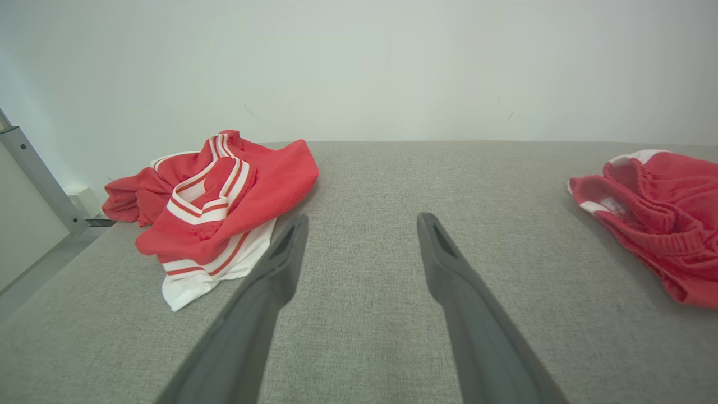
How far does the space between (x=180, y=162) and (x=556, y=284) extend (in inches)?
15.21

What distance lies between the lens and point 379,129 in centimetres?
64.0

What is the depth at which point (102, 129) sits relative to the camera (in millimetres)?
702

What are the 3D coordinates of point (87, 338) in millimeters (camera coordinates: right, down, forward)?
(-208, 96, 196)

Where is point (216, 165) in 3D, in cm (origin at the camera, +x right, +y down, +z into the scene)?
(-15.5, -5.3, 29.3)

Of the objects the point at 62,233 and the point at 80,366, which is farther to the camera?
the point at 62,233

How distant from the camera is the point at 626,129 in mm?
584

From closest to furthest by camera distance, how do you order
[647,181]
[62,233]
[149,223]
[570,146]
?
[647,181]
[149,223]
[570,146]
[62,233]

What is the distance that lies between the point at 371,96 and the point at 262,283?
0.599m

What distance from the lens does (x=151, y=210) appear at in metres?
0.285

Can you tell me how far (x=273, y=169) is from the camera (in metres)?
0.295

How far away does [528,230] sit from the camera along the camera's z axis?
0.252 metres

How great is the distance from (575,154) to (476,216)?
0.833ft

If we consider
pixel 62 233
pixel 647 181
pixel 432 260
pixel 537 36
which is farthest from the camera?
pixel 62 233

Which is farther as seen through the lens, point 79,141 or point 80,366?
point 79,141

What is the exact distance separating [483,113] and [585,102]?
215mm

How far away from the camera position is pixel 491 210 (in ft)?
0.909

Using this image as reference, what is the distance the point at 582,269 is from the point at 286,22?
63.5 cm

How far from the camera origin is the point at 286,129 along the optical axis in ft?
2.167

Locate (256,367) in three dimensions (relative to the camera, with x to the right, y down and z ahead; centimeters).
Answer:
(-2.6, 3.8, 6.7)

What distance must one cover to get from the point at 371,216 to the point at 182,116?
646 millimetres

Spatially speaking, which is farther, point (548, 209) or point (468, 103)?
point (468, 103)

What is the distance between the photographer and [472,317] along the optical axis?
0.070 m
